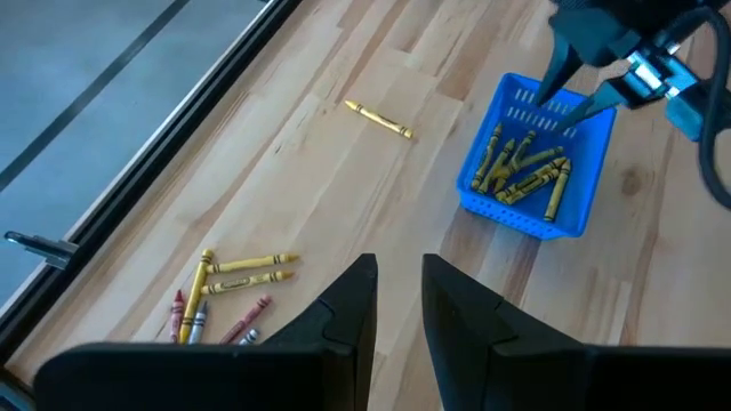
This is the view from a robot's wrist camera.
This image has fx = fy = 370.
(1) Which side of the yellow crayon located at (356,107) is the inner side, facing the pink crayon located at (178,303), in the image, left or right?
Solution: Left
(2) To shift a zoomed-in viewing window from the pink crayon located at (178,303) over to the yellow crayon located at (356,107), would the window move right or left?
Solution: Right
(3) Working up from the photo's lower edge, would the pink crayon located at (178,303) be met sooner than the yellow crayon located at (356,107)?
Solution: Yes
